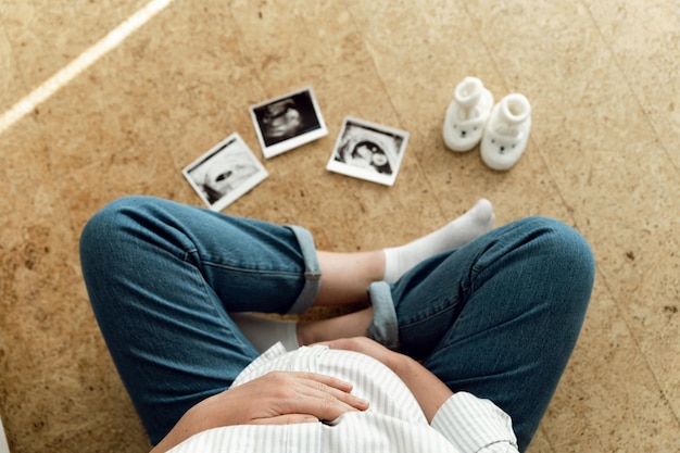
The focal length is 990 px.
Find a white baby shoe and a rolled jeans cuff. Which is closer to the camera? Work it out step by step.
White baby shoe: pixel (506, 131), depth ≈ 132.0 cm
Rolled jeans cuff: pixel (309, 271), depth ≈ 118.8 cm
Depths: 118.8 < 132.0
Closer to the camera: rolled jeans cuff
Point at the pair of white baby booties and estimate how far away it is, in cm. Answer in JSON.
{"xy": [488, 124], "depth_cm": 135.1}
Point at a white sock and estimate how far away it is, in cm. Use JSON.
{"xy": [439, 240], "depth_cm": 130.2}
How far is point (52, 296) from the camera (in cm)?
135.4
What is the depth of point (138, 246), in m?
1.10
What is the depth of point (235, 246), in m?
1.14
